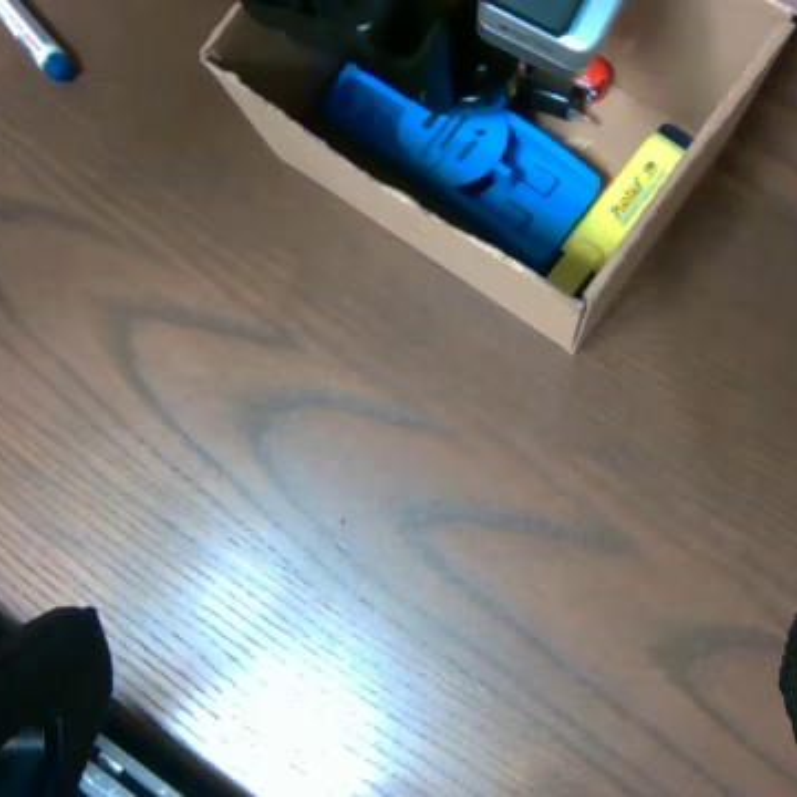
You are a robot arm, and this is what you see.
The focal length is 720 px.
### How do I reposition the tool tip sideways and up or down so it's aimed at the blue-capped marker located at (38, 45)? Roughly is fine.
23 cm to the left and 8 cm up in the end effector's frame.

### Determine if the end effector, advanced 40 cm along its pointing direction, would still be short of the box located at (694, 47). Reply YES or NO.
NO

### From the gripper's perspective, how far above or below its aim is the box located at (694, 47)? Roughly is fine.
About 8 cm up.

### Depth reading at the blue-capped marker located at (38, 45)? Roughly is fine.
Somewhere near 40 cm.

